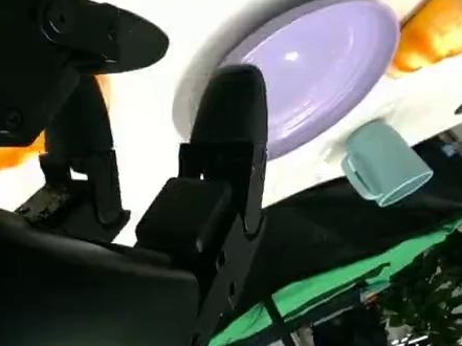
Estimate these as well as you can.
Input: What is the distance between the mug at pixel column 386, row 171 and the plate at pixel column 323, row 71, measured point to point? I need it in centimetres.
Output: Approx. 19.5 cm
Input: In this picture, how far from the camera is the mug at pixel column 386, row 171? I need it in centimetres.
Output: Approx. 50.2 cm
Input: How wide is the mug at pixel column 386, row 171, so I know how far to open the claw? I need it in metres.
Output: Approx. 0.111 m
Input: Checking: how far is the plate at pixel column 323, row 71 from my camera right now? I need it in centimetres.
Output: Approx. 37.0 cm
